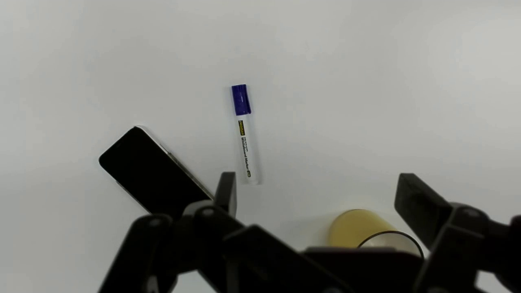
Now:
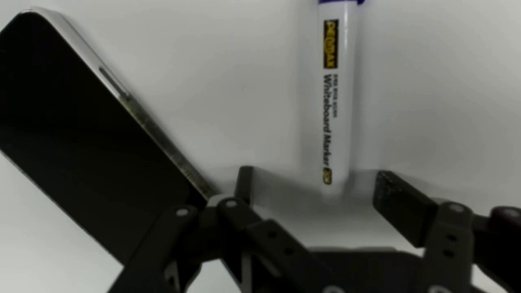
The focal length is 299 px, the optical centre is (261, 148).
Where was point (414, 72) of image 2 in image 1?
[273, 133]
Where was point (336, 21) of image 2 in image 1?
[242, 120]
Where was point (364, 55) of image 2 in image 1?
[255, 129]
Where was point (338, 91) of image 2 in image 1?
[246, 142]
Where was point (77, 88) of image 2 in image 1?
[151, 152]
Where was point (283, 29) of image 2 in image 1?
[225, 123]
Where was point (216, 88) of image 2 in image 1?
[203, 146]
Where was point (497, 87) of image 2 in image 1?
[302, 135]
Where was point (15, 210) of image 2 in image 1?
[115, 210]
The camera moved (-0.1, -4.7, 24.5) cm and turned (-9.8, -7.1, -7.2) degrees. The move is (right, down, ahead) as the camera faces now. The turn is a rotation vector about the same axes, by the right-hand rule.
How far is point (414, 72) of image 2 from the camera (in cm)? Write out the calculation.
In image 1: (273, 133)
Lens distortion: small
With the camera's turn undone = (273, 133) rotated by (9.8, 7.1, 7.2) degrees = (316, 84)
Parallax in x = 316 - 414 = -98 px
Pixels from centre = 316 - 261 = 55 px
Depth = (focal length * move right - pixels from centre * move ahead) / parallax = (299 * (-0.1) - 55 * 24.5) / (-98) = (-29.9 - 1347.5) / (-98) = -1377.4 / (-98) = 14.1 cm
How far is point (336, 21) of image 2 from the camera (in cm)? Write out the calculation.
In image 1: (242, 120)
Lens distortion: small
With the camera's turn undone = (242, 120) rotated by (9.8, 7.1, 7.2) degrees = (286, 67)
Parallax in x = 286 - 336 = -50 px
Pixels from centre = 286 - 261 = 25 px
Depth = (focal length * move right - pixels from centre * move ahead) / parallax = (299 * (-0.1) - 25 * 24.5) / (-50) = (-29.9 - 612.5) / (-50) = -642.4 / (-50) = 12.8 cm
